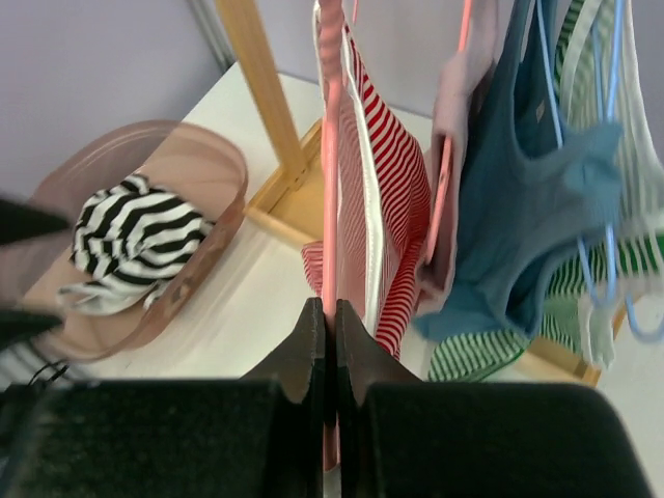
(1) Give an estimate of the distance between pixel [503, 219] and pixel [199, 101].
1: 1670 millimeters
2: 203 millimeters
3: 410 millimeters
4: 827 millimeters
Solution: 4: 827 millimeters
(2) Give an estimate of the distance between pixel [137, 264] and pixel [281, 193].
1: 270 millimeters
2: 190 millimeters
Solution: 1: 270 millimeters
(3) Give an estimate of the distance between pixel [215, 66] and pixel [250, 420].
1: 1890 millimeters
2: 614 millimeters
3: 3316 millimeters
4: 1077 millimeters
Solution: 4: 1077 millimeters
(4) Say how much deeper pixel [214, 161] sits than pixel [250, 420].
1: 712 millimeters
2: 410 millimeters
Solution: 1: 712 millimeters
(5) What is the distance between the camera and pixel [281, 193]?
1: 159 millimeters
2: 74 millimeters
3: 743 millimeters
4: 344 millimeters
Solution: 3: 743 millimeters
